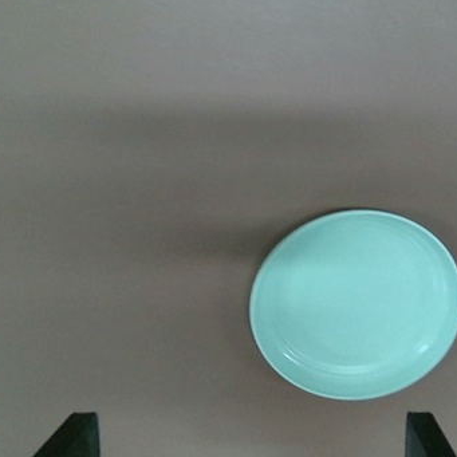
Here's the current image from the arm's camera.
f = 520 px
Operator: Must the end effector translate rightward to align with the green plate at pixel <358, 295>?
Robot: Yes.
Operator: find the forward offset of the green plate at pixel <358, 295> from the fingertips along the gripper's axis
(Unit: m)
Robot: 0.332 meters.
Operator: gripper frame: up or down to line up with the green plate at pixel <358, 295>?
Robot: Down.
